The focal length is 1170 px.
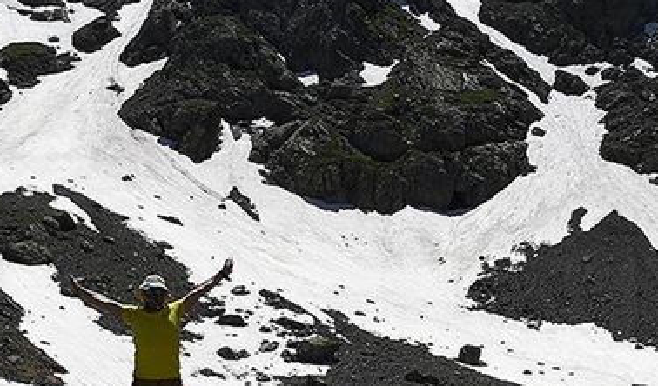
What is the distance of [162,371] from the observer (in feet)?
62.7

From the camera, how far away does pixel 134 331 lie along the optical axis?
63.9 ft

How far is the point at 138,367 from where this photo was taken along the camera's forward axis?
19119 mm

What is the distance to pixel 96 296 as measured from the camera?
19809mm

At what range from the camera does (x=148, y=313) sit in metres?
18.9
